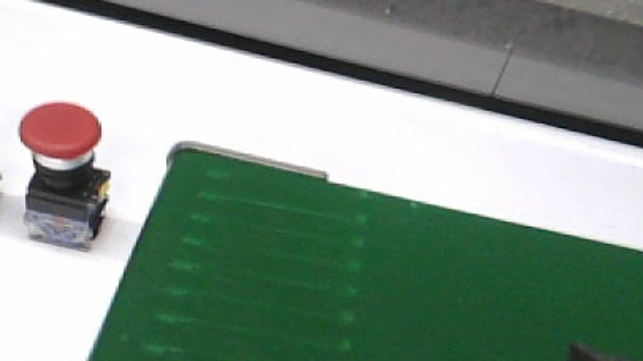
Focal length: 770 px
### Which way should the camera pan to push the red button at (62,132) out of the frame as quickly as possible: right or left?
right

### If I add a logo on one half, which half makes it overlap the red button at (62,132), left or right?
left

